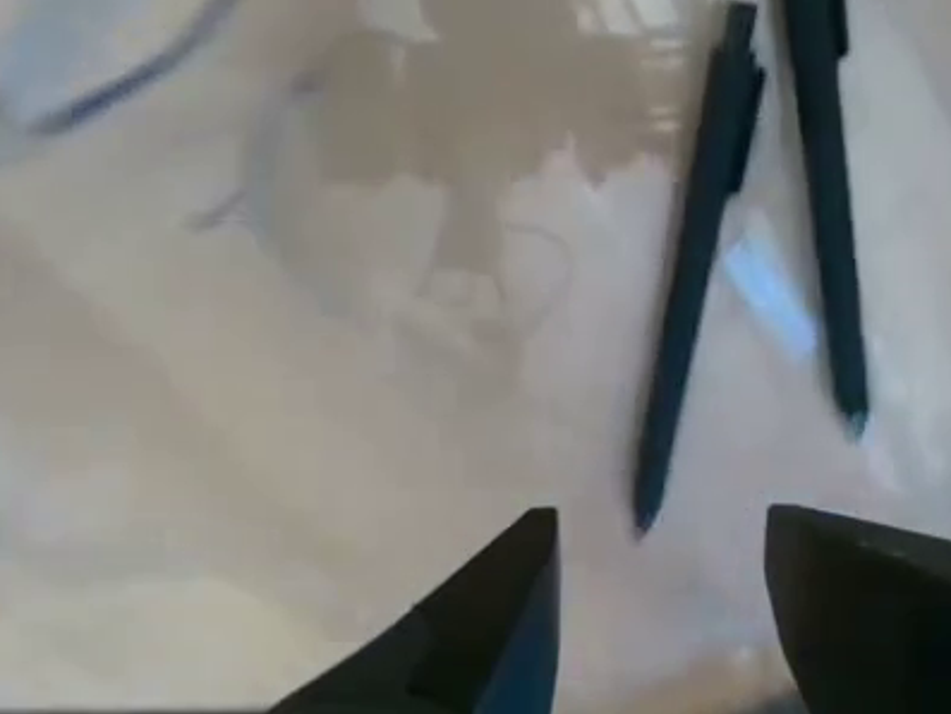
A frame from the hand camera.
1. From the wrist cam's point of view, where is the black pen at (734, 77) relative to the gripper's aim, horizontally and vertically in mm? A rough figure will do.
right: 23 mm, up: 66 mm
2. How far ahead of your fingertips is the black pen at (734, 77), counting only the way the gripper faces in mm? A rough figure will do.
91 mm
